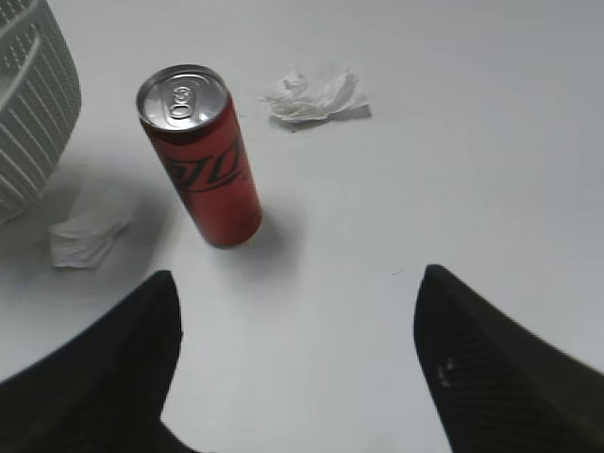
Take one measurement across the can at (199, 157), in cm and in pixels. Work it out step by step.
Physical size ≈ 5.5 cm
Opposite edges: (167, 174), (242, 136)
Apparent size = √((242 − 167)² + (174 − 136)²) = 84 px
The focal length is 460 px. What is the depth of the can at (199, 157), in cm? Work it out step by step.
Depth = focal length × physical size ÷ apparent size = 460 × 5.5 ÷ 84 = 30.1 cm
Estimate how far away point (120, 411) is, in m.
0.084
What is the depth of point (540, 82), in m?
0.462
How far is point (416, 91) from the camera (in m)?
0.467
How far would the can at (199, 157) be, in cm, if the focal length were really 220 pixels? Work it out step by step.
Depth = focal length × physical size ÷ apparent size = 220 × 5.5 ÷ 84 = 14.4 cm
